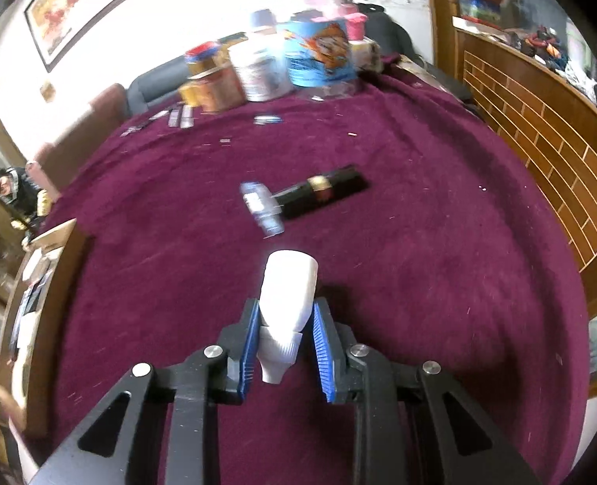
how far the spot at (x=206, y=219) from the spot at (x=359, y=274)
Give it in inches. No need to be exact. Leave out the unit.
6

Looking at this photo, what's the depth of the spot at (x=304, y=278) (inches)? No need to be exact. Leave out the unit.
4

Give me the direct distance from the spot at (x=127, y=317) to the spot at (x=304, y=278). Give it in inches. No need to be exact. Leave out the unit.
7

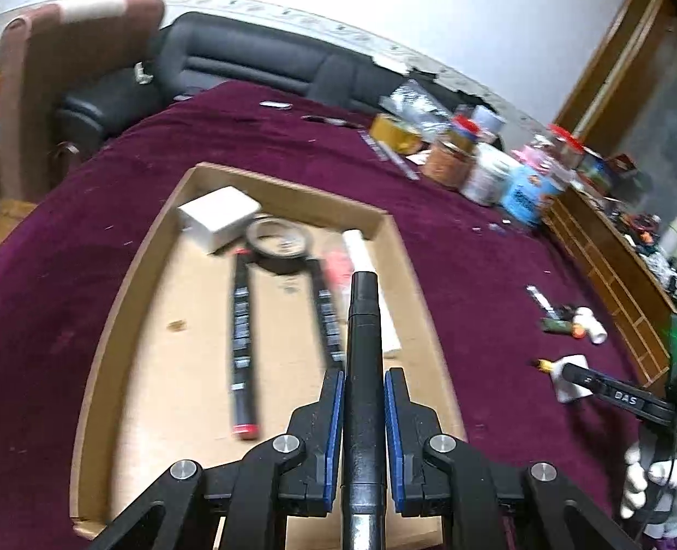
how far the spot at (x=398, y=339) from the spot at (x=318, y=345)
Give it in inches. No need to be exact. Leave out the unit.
3

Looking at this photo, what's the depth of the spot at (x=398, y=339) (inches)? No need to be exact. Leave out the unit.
10

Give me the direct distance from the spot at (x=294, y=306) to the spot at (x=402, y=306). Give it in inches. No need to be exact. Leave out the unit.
3

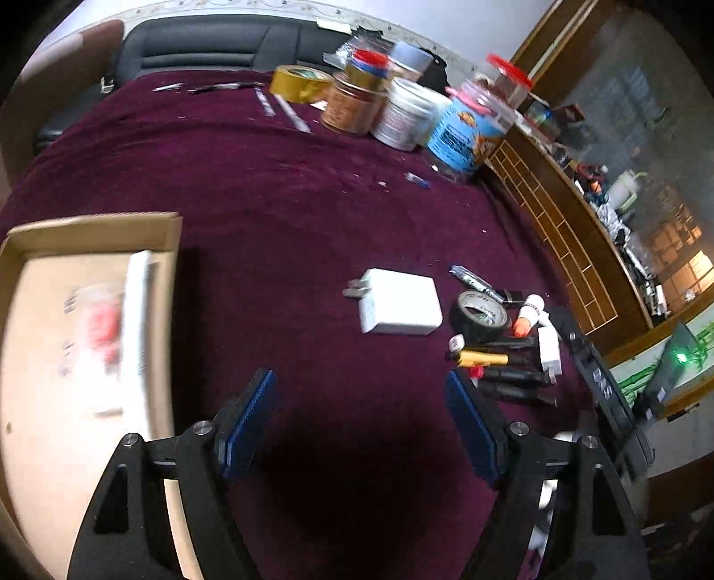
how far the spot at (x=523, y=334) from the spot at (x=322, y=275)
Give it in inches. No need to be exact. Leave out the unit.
9

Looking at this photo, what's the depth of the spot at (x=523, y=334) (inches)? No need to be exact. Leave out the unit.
11

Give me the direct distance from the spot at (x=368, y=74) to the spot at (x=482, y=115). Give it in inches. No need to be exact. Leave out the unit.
7

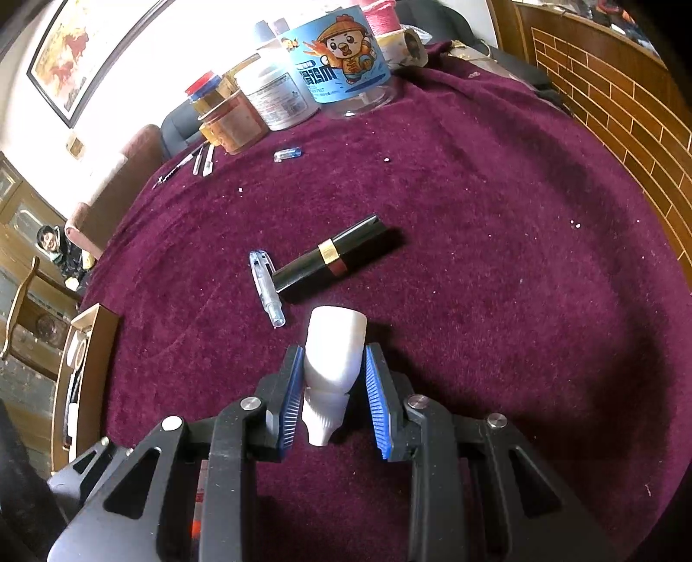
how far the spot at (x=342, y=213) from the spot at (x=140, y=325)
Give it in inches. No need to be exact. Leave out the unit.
10

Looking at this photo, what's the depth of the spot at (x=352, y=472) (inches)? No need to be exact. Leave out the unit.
4

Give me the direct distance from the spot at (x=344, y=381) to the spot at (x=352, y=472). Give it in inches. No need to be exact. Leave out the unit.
2

